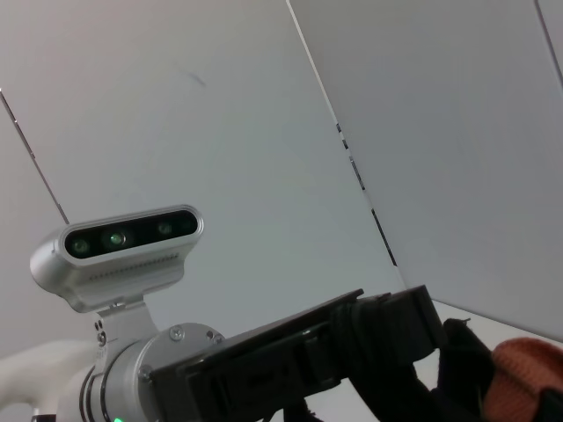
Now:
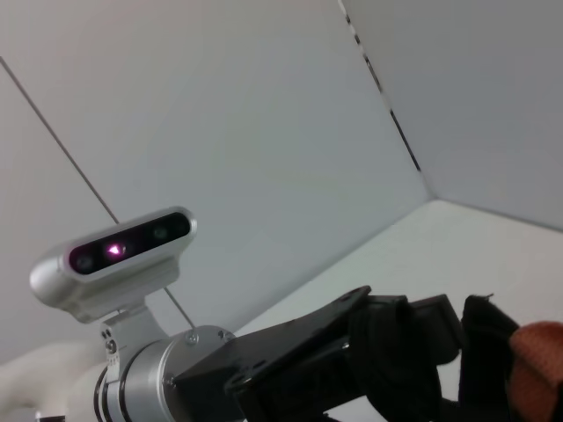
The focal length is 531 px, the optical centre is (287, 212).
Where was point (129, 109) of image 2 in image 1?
[131, 182]
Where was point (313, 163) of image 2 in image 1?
[296, 249]
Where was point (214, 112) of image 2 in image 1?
[209, 192]
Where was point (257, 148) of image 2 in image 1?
[245, 229]
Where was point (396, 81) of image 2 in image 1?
[377, 180]
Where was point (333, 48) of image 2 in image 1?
[323, 147]
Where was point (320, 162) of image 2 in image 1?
[303, 248]
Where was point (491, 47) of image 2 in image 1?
[459, 155]
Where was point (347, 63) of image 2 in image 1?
[335, 161]
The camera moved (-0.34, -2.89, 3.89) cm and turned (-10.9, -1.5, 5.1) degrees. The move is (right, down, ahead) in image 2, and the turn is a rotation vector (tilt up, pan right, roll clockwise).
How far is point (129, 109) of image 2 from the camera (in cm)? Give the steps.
Same point in image 1: (131, 182)
Lens distortion: small
Corrected for the turn = (131, 182) rotated by (10.9, 1.5, -5.1) degrees = (135, 93)
Disparity in y = 93 − 109 = -16 px
Pixels from centre = 93 − 212 = -119 px
Depth = (focal length × move down − pixels from centre × move ahead) / disparity = (531 × (-2.89) − (-119) × 3.89) / (-16) = (-1534.59 − (-462.91)) / (-16) = -1071.68 / (-16) = 67.0 cm
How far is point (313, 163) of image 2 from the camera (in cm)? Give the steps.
Same point in image 1: (296, 249)
Lens distortion: small
Corrected for the turn = (296, 249) rotated by (10.9, 1.5, -5.1) degrees = (309, 146)
Disparity in y = 146 − 163 = -17 px
Pixels from centre = 146 − 212 = -66 px
Depth = (focal length × move down − pixels from centre × move ahead) / disparity = (531 × (-2.89) − (-66) × 3.89) / (-17) = (-1534.59 − (-256.74)) / (-17) = -1277.85 / (-17) = 75.2 cm
